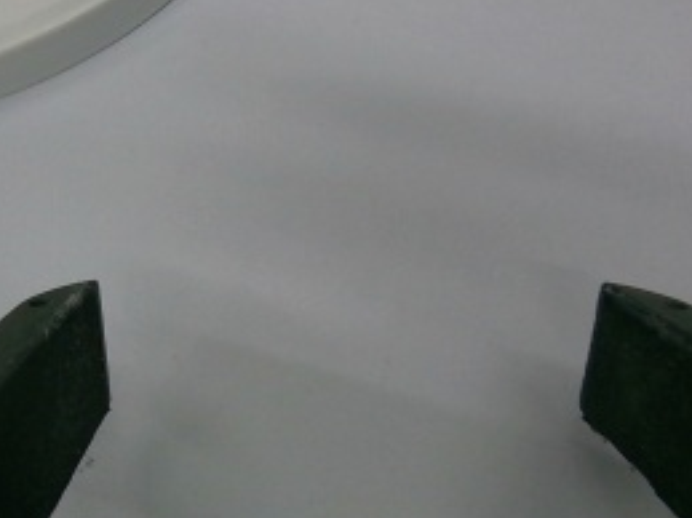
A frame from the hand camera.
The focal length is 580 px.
<question>What's the camera depth reading for pixel (581, 214)? Measure in inches. Digits only.</question>
<answer>5.0</answer>
<question>Measure the straight-line distance from pixel (591, 44) to pixel (4, 230). Measure in inches. Digits only.</question>
<answer>5.8</answer>
<question>Estimate the distance between the camera and pixel (567, 351). Measure in inches. Digits only.</question>
<answer>4.5</answer>
